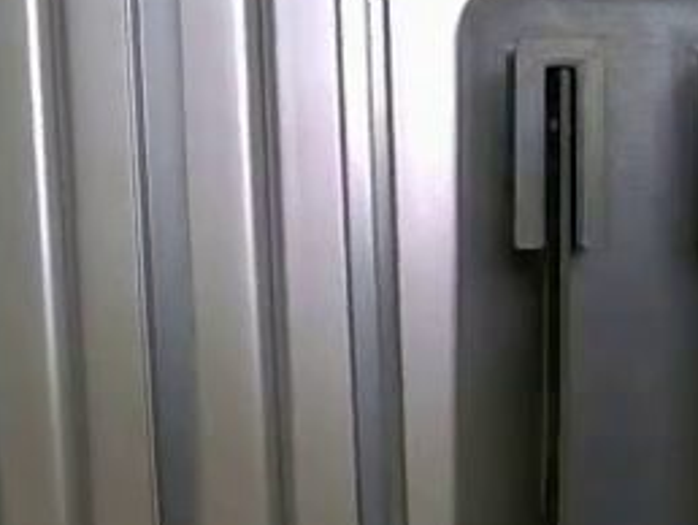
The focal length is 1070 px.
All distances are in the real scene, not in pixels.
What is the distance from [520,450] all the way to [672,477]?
0.029m

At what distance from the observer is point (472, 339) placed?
0.200 metres

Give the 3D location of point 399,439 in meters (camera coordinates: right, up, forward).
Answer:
(0.010, -0.034, 0.207)

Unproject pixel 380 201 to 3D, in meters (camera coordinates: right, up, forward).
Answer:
(0.006, 0.012, 0.206)

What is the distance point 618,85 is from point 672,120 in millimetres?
12

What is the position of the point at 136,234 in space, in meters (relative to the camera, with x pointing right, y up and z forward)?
(-0.040, 0.005, 0.211)

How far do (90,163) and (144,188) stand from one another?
11 mm

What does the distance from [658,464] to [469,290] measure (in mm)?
48

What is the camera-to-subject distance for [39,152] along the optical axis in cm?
21.2

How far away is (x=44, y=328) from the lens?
0.699ft

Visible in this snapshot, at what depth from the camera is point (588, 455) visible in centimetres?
19.7

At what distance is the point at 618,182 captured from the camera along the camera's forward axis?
19.4 centimetres

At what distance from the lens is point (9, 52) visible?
0.212m

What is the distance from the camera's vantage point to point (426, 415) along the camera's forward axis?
0.205m

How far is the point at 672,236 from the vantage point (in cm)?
19.3

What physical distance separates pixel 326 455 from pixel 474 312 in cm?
4.1

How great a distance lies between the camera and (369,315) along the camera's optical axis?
207mm

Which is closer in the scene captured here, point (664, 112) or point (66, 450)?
point (664, 112)
